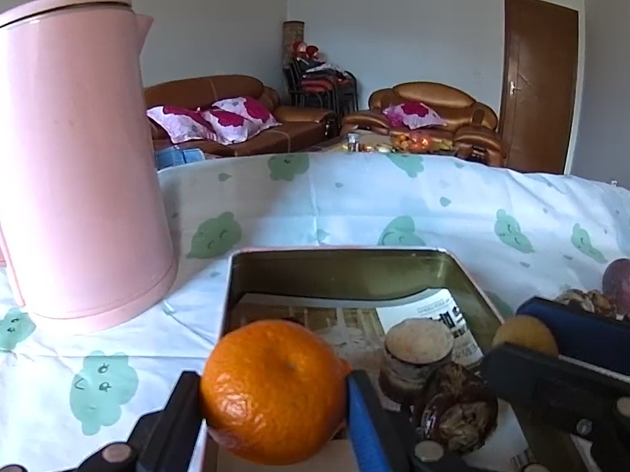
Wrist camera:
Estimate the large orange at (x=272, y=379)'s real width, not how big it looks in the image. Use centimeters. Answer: 4.3 centimeters
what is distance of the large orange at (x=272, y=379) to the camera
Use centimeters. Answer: 10.2 centimeters
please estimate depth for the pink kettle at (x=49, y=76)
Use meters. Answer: 0.167 meters
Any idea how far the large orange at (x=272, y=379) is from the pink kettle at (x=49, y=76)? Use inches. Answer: 8.2 inches
